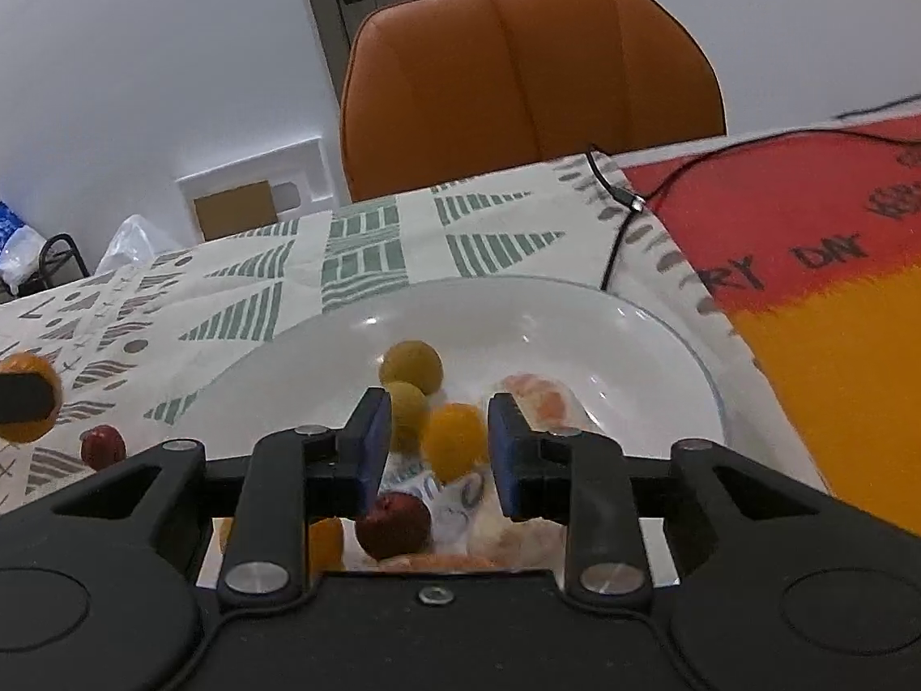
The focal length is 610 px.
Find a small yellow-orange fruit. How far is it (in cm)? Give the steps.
Pixel: (456, 438)
Opposite edges: (452, 402), (455, 481)
Size in pixels = √((455 - 452)² + (481 - 402)²) = 79 px
Real size ≈ 2.9 cm
Depth = focal length × real size / size in pixels = 610 × 2.9 / 79 = 22.4 cm
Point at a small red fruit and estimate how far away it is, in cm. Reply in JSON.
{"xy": [104, 446], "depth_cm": 26.5}
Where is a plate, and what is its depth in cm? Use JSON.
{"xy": [663, 357], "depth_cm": 20.6}
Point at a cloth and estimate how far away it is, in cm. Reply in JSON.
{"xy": [257, 292], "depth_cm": 40.9}
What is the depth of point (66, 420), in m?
0.310
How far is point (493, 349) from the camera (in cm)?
26.3
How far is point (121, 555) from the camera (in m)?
0.055
